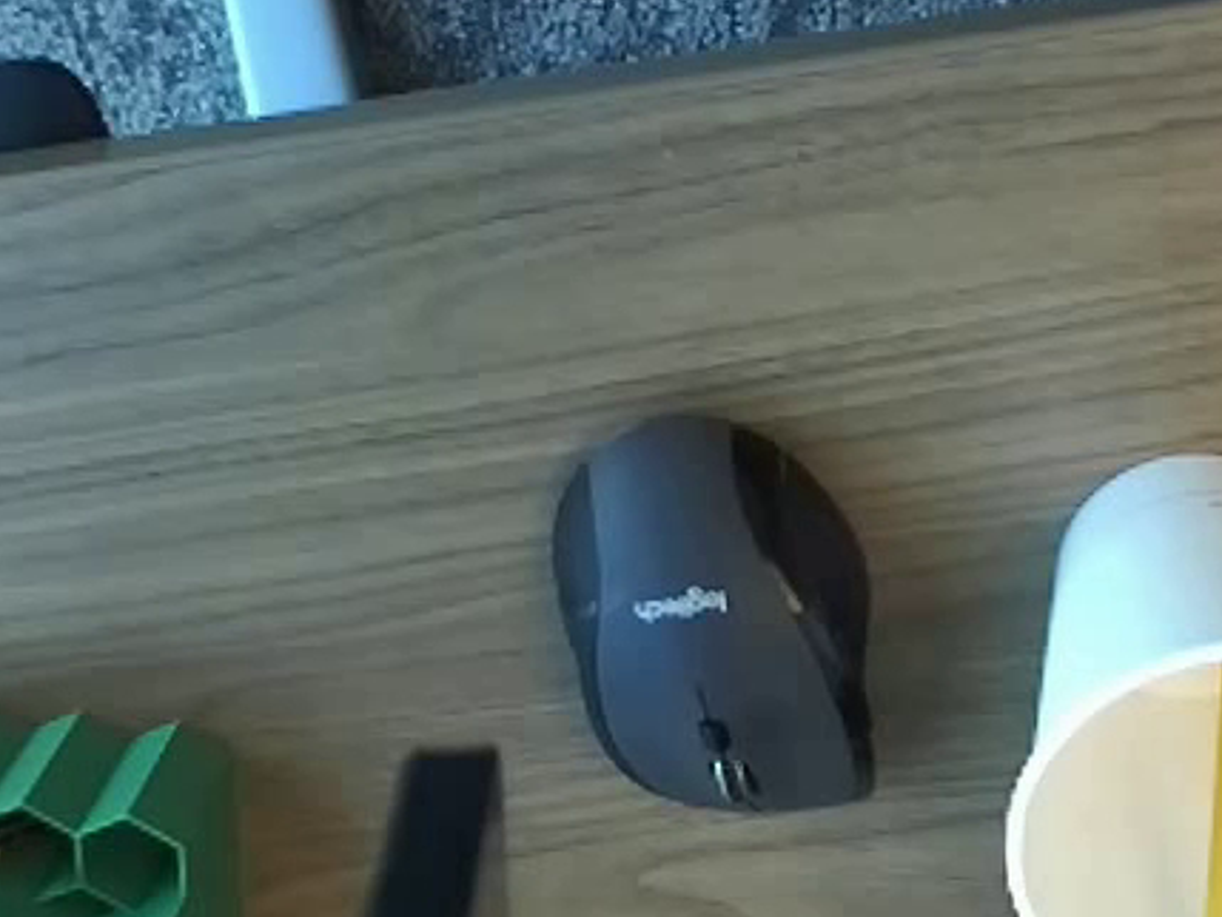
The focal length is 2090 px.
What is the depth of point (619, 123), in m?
0.45
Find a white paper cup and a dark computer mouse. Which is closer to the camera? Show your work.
White paper cup: at (1206, 576), depth ≈ 40.3 cm
Dark computer mouse: at (713, 582), depth ≈ 45.3 cm
Compare the depths: 40.3 < 45.3
Answer: white paper cup
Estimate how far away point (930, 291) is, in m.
0.46
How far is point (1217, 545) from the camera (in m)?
0.42
